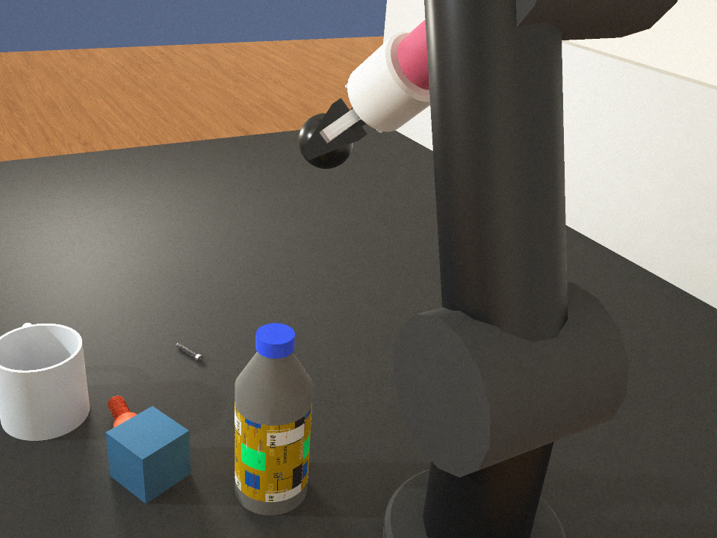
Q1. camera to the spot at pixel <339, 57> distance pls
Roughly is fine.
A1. 200 inches

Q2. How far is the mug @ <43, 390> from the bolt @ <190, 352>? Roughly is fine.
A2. 7 inches

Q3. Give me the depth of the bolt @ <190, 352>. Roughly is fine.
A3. 32 inches

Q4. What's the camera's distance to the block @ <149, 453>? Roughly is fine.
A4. 24 inches

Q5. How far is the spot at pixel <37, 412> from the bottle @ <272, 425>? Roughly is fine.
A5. 9 inches

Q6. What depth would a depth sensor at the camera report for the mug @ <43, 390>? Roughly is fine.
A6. 26 inches

